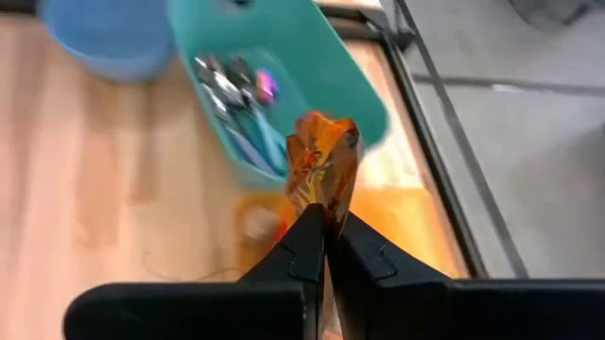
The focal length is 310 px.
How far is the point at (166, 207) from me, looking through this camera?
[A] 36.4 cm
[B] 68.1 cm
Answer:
[A]
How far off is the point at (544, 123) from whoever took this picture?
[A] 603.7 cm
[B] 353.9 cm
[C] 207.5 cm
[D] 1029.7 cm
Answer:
[C]
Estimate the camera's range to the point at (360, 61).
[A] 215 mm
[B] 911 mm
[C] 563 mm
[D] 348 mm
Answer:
[C]
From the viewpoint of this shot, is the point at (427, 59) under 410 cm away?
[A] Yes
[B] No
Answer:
[A]
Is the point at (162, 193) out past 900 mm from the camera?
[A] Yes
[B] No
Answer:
[B]
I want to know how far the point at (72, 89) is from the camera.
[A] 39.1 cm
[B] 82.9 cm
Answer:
[A]
